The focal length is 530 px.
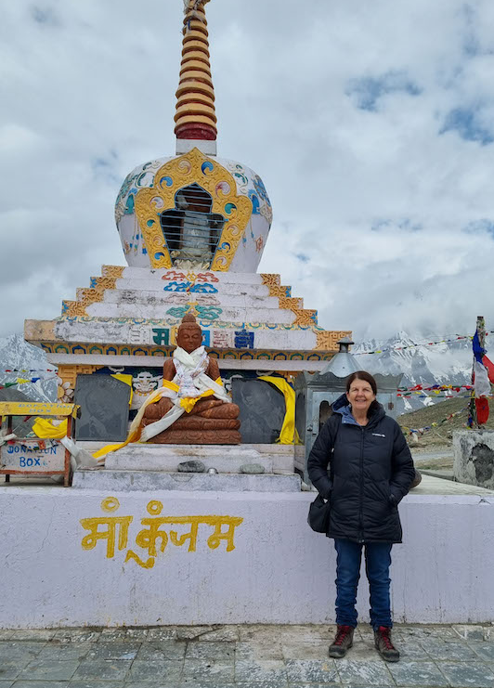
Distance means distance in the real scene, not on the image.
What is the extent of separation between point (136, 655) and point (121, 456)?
154 cm

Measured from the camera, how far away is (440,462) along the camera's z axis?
521 inches

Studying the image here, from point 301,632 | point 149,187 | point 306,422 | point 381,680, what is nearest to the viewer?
point 381,680

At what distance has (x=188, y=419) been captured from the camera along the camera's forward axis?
503 cm

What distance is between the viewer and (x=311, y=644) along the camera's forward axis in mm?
3699

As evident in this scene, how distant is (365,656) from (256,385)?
4.98 metres

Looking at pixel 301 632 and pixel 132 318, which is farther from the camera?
pixel 132 318

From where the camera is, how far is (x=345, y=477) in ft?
11.3

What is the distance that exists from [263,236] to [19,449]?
272 inches

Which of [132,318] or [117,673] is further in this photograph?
[132,318]

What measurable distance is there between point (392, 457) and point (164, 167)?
7.82 metres

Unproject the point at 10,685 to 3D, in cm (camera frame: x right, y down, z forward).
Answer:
(-139, 200, 305)

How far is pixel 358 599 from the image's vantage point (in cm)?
412

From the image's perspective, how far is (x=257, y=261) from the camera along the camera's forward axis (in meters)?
10.4

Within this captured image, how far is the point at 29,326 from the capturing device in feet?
25.7

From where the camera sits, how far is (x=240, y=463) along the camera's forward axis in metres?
4.55

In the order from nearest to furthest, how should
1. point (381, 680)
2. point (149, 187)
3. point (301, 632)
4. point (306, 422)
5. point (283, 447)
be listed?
point (381, 680) < point (301, 632) < point (306, 422) < point (283, 447) < point (149, 187)

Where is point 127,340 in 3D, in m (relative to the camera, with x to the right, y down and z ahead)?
(-1.78, -0.06, 7.81)

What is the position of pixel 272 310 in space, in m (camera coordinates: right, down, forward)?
(0.43, -0.56, 8.87)

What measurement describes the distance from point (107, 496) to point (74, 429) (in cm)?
385

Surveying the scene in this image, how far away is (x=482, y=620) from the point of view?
4189mm

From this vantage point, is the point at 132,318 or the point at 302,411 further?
the point at 132,318

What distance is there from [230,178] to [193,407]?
616 cm
